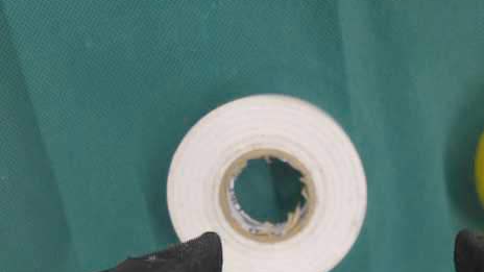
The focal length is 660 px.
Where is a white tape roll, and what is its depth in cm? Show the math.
Location: (284, 127)
Edge pixels: (197, 122), (340, 258)
Size in the image = √((340 - 197)² + (258 - 122)²) = 197 px
Physical size ≈ 7.6 cm
Depth = focal length × physical size / size in the image = 660 × 7.6 / 197 = 25.5 cm
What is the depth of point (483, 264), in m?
0.141
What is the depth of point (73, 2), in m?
0.254
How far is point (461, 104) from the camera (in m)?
0.265
